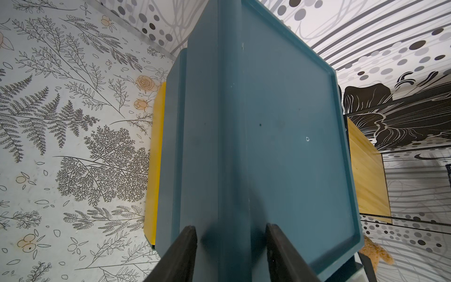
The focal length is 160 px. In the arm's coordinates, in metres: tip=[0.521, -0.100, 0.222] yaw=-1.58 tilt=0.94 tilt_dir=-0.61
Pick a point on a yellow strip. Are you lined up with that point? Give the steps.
Yellow strip: pixel (151, 203)
Spot straight below the gripper: (228, 231)
Gap right in the picture ~ -0.010 m
Gap up in the picture ~ 0.005 m
Picture right, in the arm's axes = (cos(yaw), sin(yaw)) = (cos(-1.58), sin(-1.58)) = (-0.009, -1.000)
Picture up, in the arm's axes = (-sin(yaw), cos(yaw)) = (1.000, -0.009)
Move = gap right * picture right + gap up * picture up = -0.010 * (-0.009, -1.000) + 0.005 * (1.000, -0.009) = (0.005, 0.010) m
Goal = tip + move = (0.521, -0.100) + (0.005, 0.010) = (0.526, -0.090) m
Distance to move = sqrt(0.005**2 + 0.010**2) = 0.011 m
Lined up (within 0.02 m)? 0.011 < 0.02, so yes
